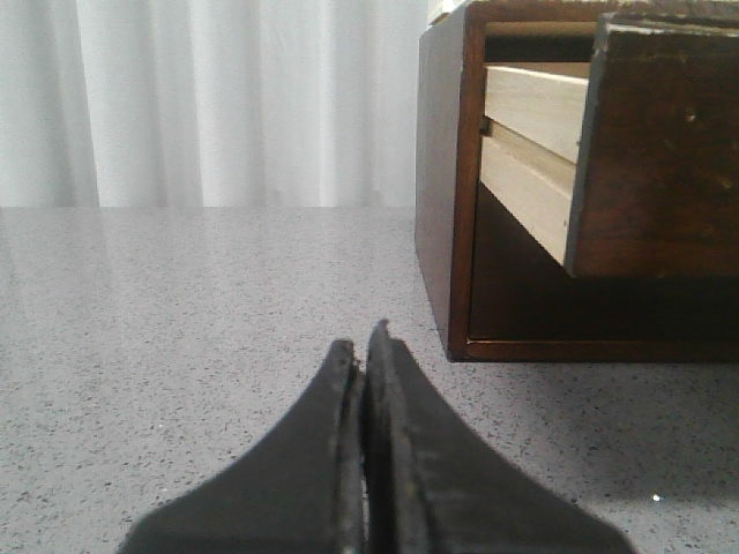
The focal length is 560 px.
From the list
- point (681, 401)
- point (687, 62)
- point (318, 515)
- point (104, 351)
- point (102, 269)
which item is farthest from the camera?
point (102, 269)

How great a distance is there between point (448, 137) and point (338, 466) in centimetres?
30.2

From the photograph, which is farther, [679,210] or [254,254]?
[254,254]

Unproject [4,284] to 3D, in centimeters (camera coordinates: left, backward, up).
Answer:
(31.3, -48.8, -2.8)

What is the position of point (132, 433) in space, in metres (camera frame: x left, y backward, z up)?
(0.119, -0.285, -0.091)

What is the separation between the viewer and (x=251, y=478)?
2.53 inches

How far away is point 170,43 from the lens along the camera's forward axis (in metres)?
0.693

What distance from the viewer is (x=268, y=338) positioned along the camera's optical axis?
385 mm

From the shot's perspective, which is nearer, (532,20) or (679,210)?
(679,210)

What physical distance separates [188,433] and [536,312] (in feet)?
0.679

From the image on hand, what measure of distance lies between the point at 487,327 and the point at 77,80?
62.3 centimetres

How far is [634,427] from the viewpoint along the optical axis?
0.947 feet

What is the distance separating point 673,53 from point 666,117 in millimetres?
18

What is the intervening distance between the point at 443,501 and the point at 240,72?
0.713 metres

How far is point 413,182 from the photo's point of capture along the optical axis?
0.763m

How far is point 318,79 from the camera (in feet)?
2.336

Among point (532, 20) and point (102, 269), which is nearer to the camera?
point (532, 20)

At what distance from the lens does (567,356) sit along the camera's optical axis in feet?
1.148

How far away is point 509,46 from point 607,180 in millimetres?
165

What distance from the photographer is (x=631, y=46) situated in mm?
160

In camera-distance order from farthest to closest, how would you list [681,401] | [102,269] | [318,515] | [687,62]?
[102,269]
[681,401]
[687,62]
[318,515]

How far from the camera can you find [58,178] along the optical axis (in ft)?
2.473

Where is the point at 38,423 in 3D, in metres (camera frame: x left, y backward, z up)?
(0.171, -0.294, -0.089)
